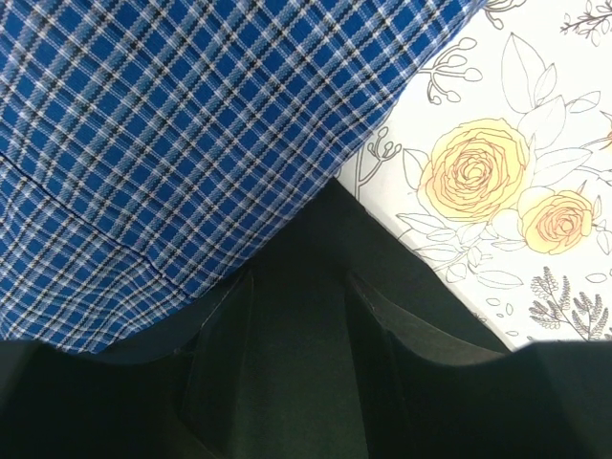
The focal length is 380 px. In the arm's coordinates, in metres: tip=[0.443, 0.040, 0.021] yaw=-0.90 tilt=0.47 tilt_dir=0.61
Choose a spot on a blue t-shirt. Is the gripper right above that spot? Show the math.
Blue t-shirt: pixel (172, 124)
Spot straight below the gripper: (294, 278)
Gap right in the image ≈ -0.030 m
Gap up in the image ≈ 0.063 m
Image right, in the arm's axes = (cos(yaw), sin(yaw)) = (cos(-0.90), sin(-0.90)) = (0.622, -0.783)
Image up, in the arm's axes = (-sin(yaw), cos(yaw)) = (0.783, 0.622)
Move = gap right × image right + gap up × image up = -0.030 × (0.622, -0.783) + 0.063 × (0.783, 0.622) = (0.031, 0.063) m
Target = tip + move = (0.443, 0.040) + (0.031, 0.063) = (0.474, 0.103) m
Length of the move = √(0.031² + 0.063²) = 0.070 m
Lined up (within 0.02 m)? 0.070 ≥ 0.02, so no
